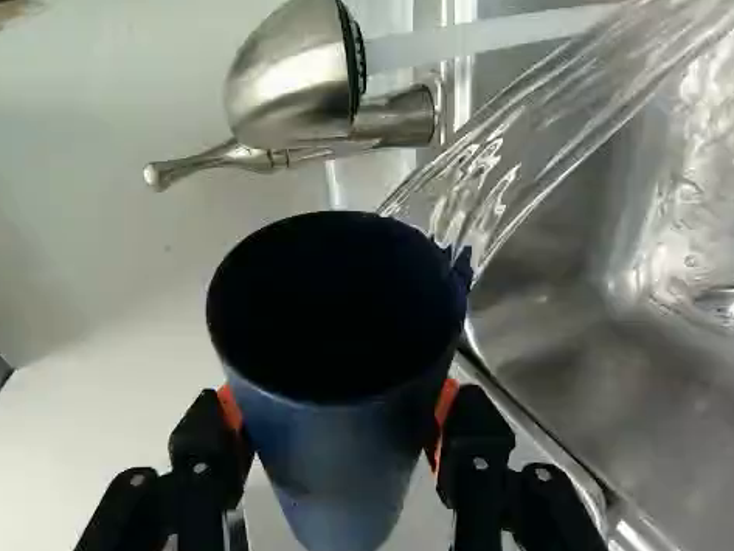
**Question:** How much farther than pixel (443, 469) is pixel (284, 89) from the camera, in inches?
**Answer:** ~0.8 in.

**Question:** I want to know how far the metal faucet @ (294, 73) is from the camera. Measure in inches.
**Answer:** ~5.7 in.

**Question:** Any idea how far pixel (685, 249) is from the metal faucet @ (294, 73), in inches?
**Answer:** ~17.3 in.

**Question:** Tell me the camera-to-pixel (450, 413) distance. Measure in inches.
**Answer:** ~5.2 in.

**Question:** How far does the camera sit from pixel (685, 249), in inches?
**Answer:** ~15.9 in.

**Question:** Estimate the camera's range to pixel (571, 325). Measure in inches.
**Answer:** ~17.4 in.

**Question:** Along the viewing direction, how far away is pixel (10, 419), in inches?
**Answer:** ~16.6 in.

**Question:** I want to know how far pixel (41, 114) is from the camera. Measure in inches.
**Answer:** ~13.5 in.

